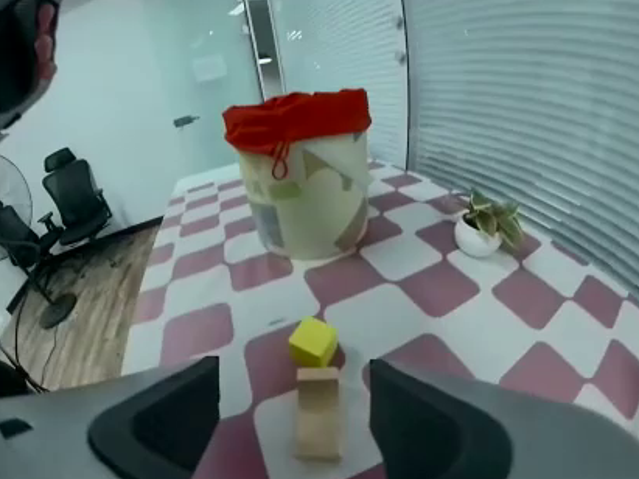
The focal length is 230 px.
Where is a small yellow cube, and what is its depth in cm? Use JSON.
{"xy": [313, 341], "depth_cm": 17.7}
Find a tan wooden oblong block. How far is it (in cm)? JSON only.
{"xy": [321, 417], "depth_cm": 13.5}
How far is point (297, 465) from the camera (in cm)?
12.6
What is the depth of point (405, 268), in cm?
26.8
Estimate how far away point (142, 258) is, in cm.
199.0
